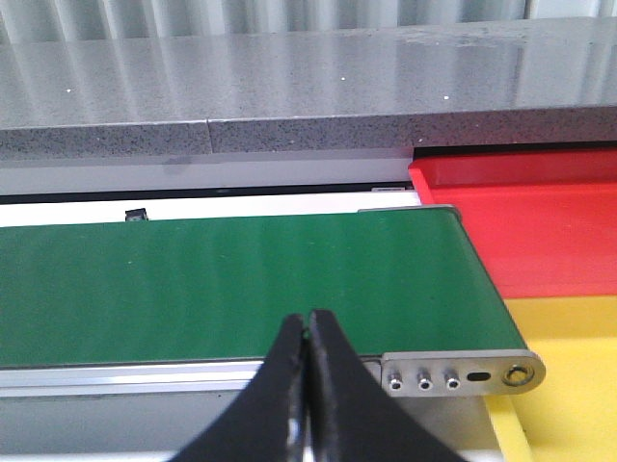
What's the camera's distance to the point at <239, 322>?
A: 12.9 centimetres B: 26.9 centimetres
B
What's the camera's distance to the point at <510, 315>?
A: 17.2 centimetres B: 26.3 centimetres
B
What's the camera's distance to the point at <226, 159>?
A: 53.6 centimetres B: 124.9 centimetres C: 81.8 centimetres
A
